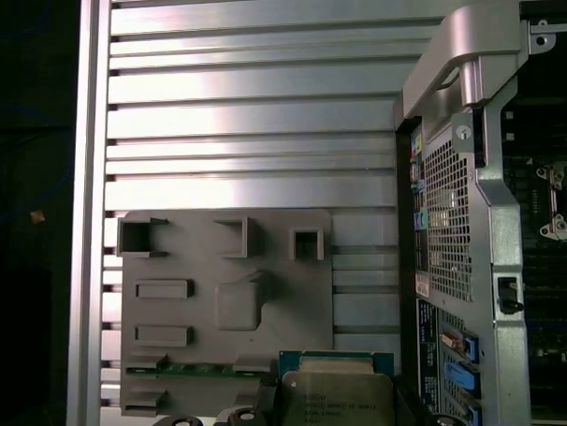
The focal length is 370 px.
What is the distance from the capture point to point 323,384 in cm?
12.6

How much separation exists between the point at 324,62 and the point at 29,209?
4.270 ft

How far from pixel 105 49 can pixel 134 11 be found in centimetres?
5.4

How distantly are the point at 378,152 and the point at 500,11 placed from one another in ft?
0.588

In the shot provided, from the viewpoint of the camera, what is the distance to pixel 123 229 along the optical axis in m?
0.352

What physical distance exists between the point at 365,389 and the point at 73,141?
1436 mm

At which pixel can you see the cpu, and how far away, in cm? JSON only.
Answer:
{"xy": [337, 398], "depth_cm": 12.5}

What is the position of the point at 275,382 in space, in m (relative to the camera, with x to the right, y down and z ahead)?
(-0.003, 0.058, 0.125)

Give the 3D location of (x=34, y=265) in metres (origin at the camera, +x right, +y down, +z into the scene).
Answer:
(-0.866, 0.182, 1.266)

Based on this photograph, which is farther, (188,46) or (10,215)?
(10,215)

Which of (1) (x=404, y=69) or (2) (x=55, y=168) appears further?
(2) (x=55, y=168)

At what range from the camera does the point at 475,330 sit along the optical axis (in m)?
0.222

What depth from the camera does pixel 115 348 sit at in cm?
38.7

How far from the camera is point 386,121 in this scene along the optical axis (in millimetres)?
382

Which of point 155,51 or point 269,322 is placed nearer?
point 269,322

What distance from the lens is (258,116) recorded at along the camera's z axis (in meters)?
0.394

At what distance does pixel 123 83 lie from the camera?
16.14 inches

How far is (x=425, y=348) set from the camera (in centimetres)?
34.3
